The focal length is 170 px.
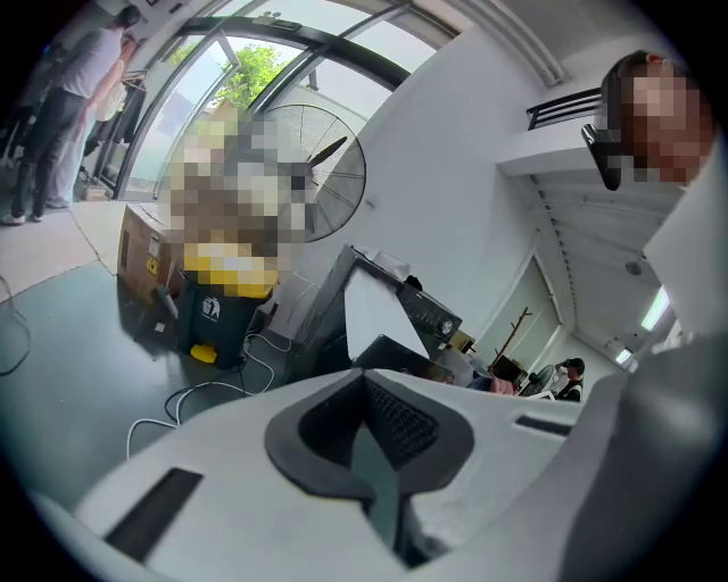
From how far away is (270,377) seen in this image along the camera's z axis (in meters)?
0.85

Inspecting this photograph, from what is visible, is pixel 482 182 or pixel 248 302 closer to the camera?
pixel 248 302

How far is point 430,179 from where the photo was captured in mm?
1231

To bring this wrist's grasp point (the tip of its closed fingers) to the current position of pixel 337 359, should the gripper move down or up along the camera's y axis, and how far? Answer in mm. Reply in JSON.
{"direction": "down", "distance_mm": 210}

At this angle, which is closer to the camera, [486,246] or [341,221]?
[341,221]

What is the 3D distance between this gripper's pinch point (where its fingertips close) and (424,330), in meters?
0.64

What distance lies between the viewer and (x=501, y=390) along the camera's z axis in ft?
4.58

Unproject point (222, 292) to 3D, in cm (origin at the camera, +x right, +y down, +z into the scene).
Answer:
(-52.5, 1.7, 53.9)

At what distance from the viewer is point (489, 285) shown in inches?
68.90

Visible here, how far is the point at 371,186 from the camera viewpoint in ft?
3.88

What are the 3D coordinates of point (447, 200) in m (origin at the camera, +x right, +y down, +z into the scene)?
(0.745, -0.769, 1.319)

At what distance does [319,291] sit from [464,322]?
171.4 centimetres

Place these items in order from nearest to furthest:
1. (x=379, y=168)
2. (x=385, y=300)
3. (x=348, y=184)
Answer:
(x=385, y=300) < (x=348, y=184) < (x=379, y=168)

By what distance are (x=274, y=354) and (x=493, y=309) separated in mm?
2444

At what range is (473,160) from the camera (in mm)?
1232

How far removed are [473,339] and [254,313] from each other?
92.04 inches

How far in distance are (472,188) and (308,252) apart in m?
1.60

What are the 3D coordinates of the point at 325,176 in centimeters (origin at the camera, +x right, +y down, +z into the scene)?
(-21.3, -65.1, 88.6)

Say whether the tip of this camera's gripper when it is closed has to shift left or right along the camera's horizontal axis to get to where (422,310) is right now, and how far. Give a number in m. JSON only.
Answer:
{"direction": "right", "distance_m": 0.229}

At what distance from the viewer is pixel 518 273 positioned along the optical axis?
1821 millimetres

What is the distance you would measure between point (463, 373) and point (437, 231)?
1.40 m

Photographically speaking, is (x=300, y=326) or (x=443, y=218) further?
(x=443, y=218)

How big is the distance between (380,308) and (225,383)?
0.86 metres

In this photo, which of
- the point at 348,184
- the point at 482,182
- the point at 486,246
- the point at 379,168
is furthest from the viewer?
the point at 486,246

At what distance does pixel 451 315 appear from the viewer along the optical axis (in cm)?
70.7

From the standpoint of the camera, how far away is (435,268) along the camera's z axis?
1.51 meters

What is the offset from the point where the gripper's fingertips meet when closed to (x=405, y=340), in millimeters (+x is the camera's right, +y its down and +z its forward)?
(88, 65, 260)
